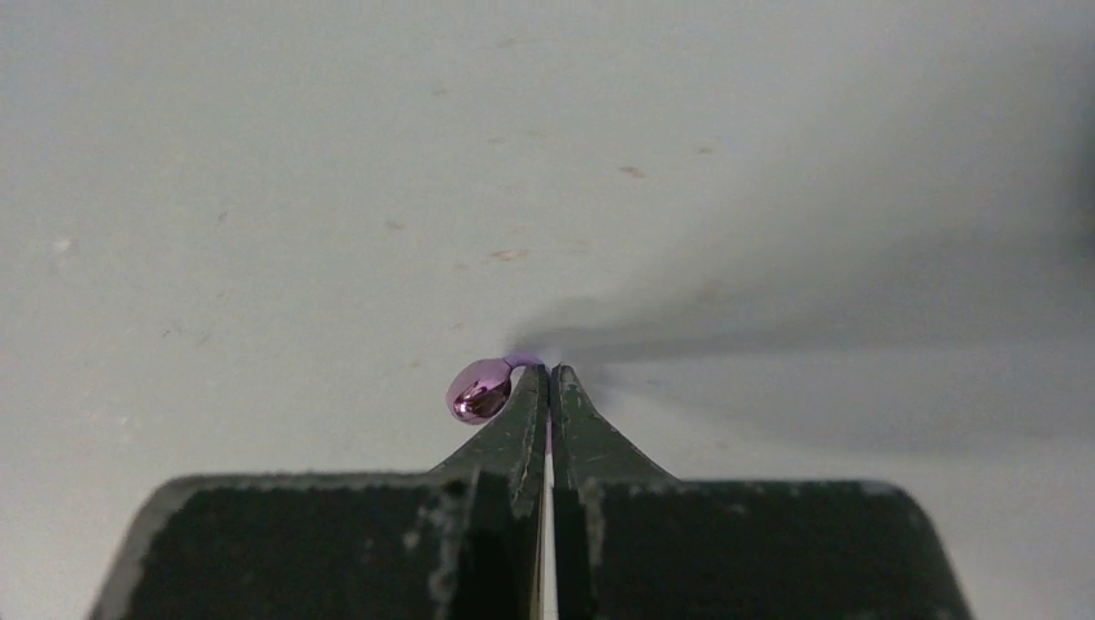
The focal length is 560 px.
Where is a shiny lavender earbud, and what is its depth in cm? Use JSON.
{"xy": [479, 392], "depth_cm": 14.5}
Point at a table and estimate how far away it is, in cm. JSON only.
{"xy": [258, 194], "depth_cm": 14.3}
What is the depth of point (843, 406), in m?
0.158
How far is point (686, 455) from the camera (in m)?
0.167
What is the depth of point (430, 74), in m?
0.131
